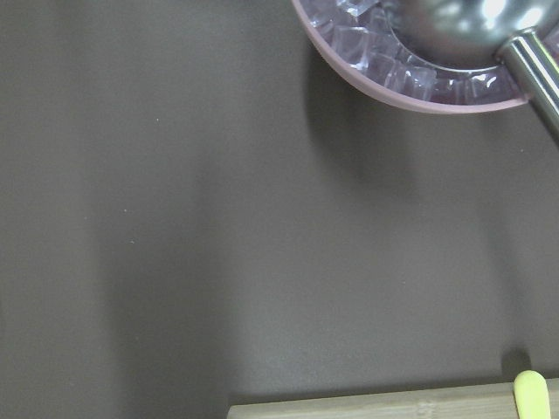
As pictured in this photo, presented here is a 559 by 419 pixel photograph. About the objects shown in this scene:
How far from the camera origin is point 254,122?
1.014 feet

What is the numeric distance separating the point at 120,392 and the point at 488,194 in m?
0.319

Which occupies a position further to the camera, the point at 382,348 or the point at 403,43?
the point at 382,348

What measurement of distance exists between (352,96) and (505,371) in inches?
9.27

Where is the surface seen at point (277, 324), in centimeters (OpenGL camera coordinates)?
(-0.3, -8.9, -30.8)

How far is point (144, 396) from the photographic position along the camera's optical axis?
1.024ft

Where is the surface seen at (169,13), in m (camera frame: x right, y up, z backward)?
(-0.086, 0.151, -0.312)

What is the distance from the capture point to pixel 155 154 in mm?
312

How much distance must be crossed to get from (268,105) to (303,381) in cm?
21.2

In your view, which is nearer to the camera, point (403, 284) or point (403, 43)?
point (403, 43)

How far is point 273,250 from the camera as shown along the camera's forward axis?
1.010ft

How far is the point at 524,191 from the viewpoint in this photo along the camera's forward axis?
300 mm

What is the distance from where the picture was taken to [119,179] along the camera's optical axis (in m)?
0.314

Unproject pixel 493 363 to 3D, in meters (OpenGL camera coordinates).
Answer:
(0.159, -0.116, -0.300)

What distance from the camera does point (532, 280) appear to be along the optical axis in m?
0.299

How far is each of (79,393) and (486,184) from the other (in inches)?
13.78

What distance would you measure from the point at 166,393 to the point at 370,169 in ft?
0.762

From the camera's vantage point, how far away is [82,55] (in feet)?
1.034

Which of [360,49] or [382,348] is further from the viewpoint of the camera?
[382,348]

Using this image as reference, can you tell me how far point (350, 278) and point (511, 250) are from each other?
0.121 meters

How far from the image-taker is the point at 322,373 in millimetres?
306
